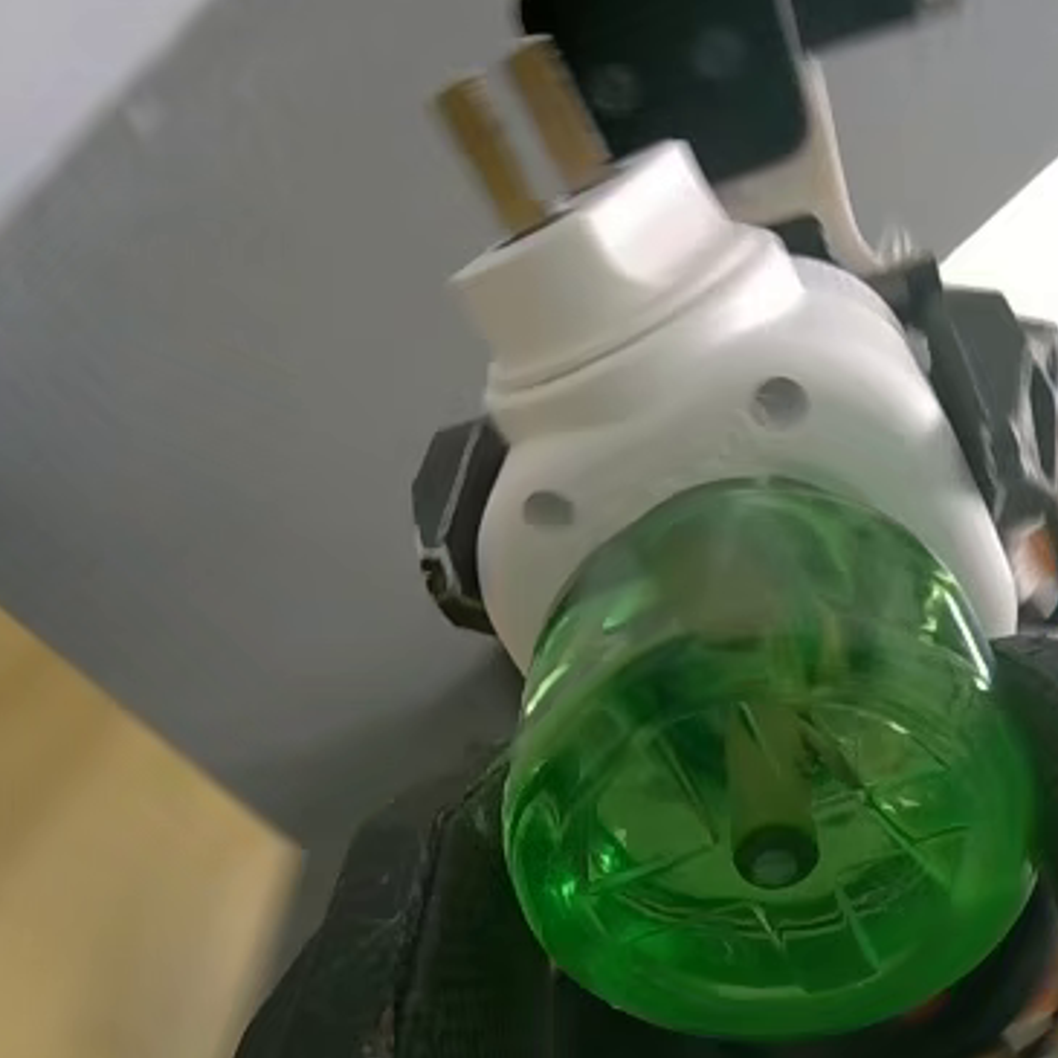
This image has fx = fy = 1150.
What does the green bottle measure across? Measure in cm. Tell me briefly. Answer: The estimated width of the green bottle is 4.0 cm.
